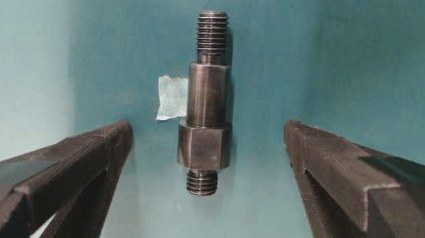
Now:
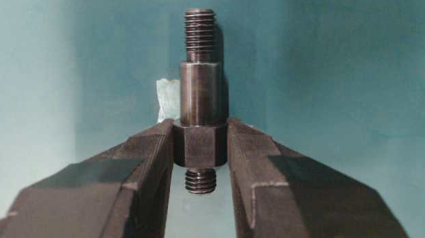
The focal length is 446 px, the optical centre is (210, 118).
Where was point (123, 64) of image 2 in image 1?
[126, 59]
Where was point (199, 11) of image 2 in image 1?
[213, 14]
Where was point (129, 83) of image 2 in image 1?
[130, 79]
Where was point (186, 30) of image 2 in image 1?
[199, 31]
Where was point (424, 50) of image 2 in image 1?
[423, 69]
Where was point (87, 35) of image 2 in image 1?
[92, 26]
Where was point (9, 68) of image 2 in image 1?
[8, 54]
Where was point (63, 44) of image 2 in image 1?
[66, 34]
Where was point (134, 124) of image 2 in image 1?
[132, 120]
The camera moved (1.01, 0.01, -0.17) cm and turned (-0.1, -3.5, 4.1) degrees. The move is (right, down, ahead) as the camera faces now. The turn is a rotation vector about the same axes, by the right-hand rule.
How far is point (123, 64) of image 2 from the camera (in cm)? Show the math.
Match in image 1: (126, 59)
Lens distortion: small
Without the rotation = (126, 59) rotated by (0.1, 3.5, -4.1) degrees = (150, 64)
Shift in x = 150 - 123 = 27 px
Pixels from centre = 150 - 210 = -60 px
Depth = (focal length × move right - pixels from centre × move ahead) / shift = (446 × 1.01 - (-60) × (-0.17)) / 27 = (450.46 - 10.2) / 27 = 440.26 / 27 = 16.3 cm
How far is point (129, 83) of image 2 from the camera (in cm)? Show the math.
Match in image 1: (130, 79)
Lens distortion: small
Without the rotation = (130, 79) rotated by (0.1, 3.5, -4.1) degrees = (155, 83)
Shift in x = 155 - 129 = 26 px
Pixels from centre = 155 - 210 = -55 px
Depth = (focal length × move right - pixels from centre × move ahead) / shift = (446 × 1.01 - (-55) × (-0.17)) / 26 = (450.46 - 9.35) / 26 = 441.11 / 26 = 17.0 cm
